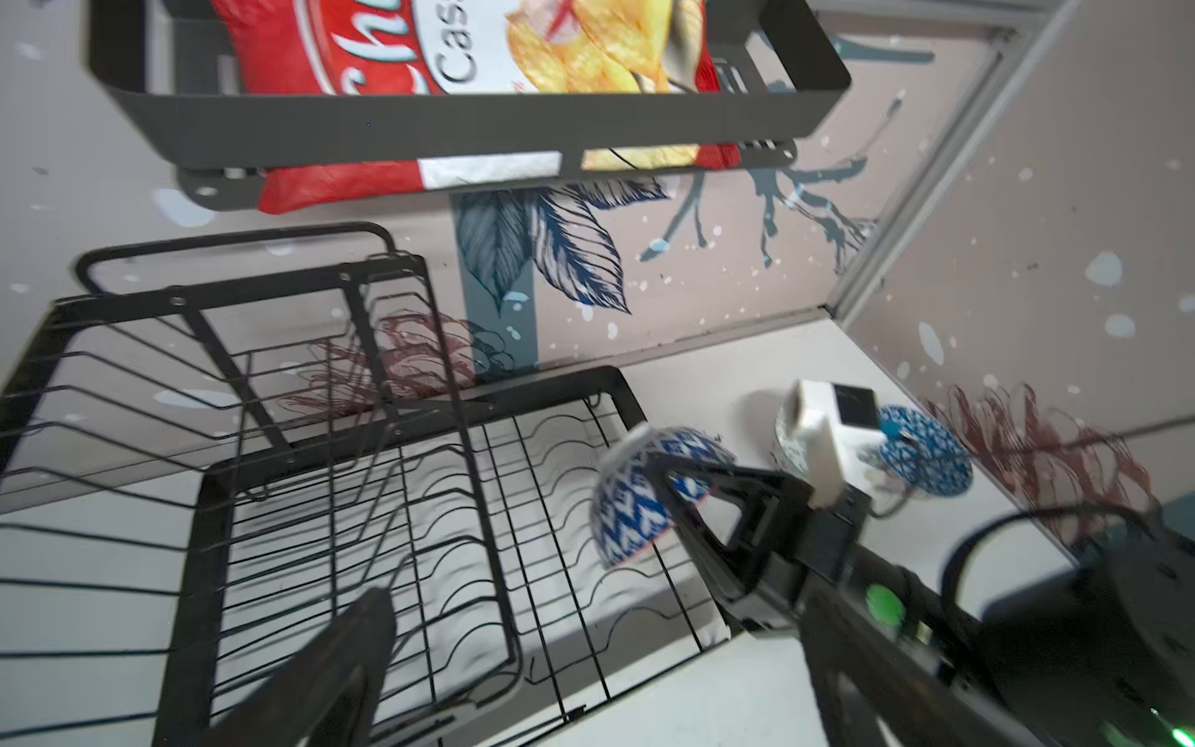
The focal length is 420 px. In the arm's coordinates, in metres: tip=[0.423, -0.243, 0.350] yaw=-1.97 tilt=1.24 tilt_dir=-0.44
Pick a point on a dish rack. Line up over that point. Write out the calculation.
Dish rack: at (226, 133)
Going straight down, the gripper lands at: (542, 745)
Offset right in the picture ≈ -0.158 m
Offset up in the picture ≈ 0.161 m
Picture right, in the arm's axes = (cos(yaw), sin(yaw)) = (cos(-1.97), sin(-1.97)) = (-0.389, -0.921)
Picture up, in the arm's axes = (-sin(yaw), cos(yaw)) = (0.921, -0.389)
Move = offset right × picture right + offset up × picture up = -0.158 × (-0.389, -0.921) + 0.161 × (0.921, -0.389) = (0.210, 0.083) m
New position = tip + move = (0.423, -0.243) + (0.210, 0.083) = (0.633, -0.160) m
Length of the move = √(0.210² + 0.083²) = 0.226 m
Lined up to begin with (within 0.02 m)? 0.226 ≥ 0.02, so no
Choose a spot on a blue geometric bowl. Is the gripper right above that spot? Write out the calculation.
Blue geometric bowl: at (628, 517)
Going straight down, the gripper lands at: (542, 745)
Offset right in the picture ≈ 0.038 m
Offset up in the picture ≈ 0.084 m
Picture right, in the arm's axes = (cos(yaw), sin(yaw)) = (cos(-1.97), sin(-1.97)) = (-0.389, -0.921)
Picture up, in the arm's axes = (-sin(yaw), cos(yaw)) = (0.921, -0.389)
Move = offset right × picture right + offset up × picture up = 0.038 × (-0.389, -0.921) + 0.084 × (0.921, -0.389) = (0.063, -0.068) m
New position = tip + move = (0.423, -0.243) + (0.063, -0.068) = (0.486, -0.311) m
Length of the move = √(0.063² + (-0.068)²) = 0.093 m
Lined up (within 0.02 m)? 0.093 ≥ 0.02, so no
